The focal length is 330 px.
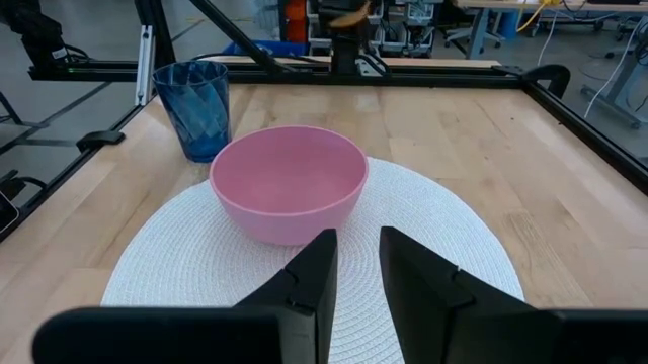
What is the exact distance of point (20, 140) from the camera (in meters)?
2.055

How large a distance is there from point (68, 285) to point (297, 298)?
1.075 feet

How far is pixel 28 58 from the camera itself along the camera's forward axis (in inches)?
25.48

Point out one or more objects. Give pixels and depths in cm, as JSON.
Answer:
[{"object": "bowl", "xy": [289, 182], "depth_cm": 38.8}]

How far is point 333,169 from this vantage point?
36.5 cm

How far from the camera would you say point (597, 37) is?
399.9cm

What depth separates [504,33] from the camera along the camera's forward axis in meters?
3.453

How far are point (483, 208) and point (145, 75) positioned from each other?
1.973 ft

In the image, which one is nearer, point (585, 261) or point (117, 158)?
point (585, 261)

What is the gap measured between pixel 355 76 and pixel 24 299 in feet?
1.919

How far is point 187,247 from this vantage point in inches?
12.65

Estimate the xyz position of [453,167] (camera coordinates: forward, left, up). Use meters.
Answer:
(0.441, -0.172, 0.023)

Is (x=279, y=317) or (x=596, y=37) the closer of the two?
(x=279, y=317)

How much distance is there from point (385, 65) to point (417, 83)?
0.075 metres

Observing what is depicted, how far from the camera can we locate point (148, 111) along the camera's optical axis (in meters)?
0.563

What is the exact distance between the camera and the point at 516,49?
3452 mm

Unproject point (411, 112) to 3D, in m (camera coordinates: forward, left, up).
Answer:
(0.572, -0.151, 0.125)
